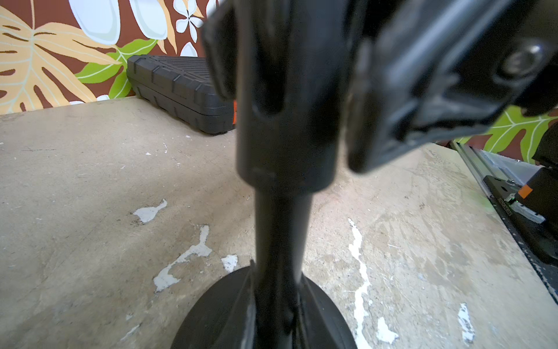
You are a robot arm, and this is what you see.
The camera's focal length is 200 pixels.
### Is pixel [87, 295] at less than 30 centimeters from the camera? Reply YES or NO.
YES.

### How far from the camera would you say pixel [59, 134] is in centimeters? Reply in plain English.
Along the camera's viewing axis, pixel [59, 134] is 27.6 centimeters out.

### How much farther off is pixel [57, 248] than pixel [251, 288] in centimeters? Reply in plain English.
Subtracting the depth of pixel [251, 288] from that of pixel [57, 248] gives 7.5 centimeters.

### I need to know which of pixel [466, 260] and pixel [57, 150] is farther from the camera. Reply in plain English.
Of pixel [466, 260] and pixel [57, 150], the one with the larger depth is pixel [57, 150].

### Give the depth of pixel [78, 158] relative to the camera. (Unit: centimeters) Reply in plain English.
The depth of pixel [78, 158] is 24.1 centimeters.

